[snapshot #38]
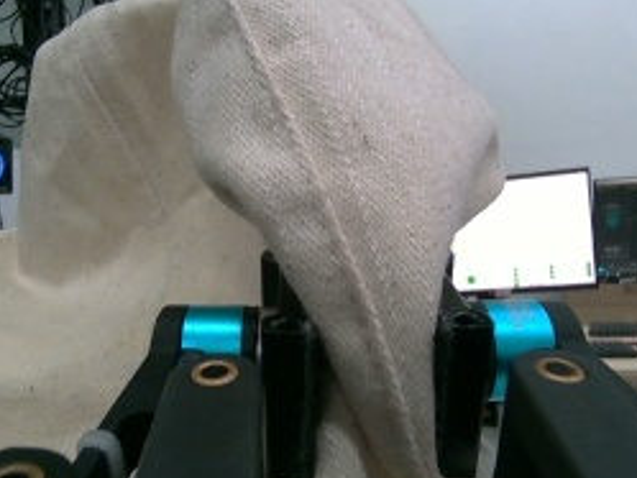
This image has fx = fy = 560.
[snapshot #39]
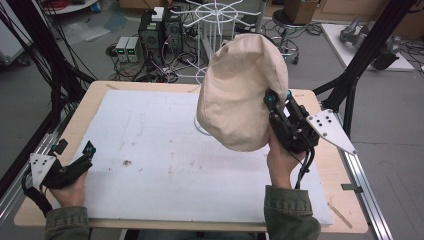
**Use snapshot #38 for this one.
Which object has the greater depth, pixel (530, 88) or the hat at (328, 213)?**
pixel (530, 88)

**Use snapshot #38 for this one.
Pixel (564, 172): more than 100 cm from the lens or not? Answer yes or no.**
yes

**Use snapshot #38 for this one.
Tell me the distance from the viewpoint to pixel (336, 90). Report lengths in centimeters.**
around 8.8 cm

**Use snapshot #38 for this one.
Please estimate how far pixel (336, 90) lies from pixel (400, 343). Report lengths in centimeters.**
around 4.0 cm

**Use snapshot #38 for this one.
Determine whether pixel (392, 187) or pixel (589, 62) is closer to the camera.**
pixel (392, 187)

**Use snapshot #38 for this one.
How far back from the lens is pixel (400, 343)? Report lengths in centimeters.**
around 8.4 cm

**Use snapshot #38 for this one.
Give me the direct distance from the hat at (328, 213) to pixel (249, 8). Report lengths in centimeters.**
around 3.6 cm

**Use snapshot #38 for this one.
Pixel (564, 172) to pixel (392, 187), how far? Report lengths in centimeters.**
around 178.1 cm

